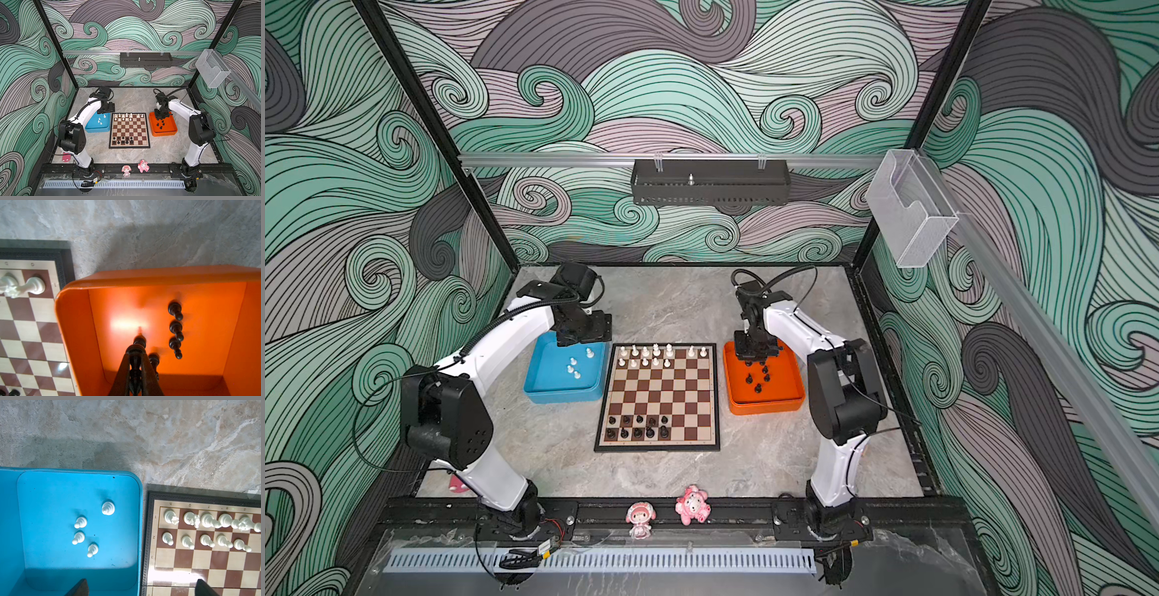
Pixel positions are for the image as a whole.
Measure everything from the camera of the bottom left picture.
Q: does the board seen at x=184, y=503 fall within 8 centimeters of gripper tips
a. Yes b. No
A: b.
